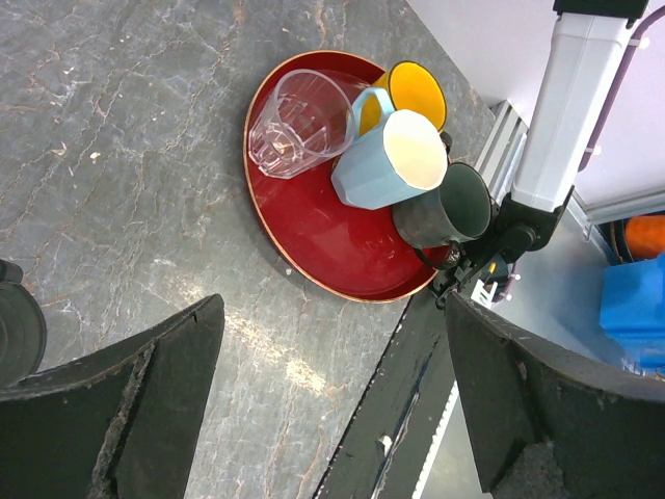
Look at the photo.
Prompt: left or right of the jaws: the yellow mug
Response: right

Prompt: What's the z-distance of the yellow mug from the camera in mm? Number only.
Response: 465

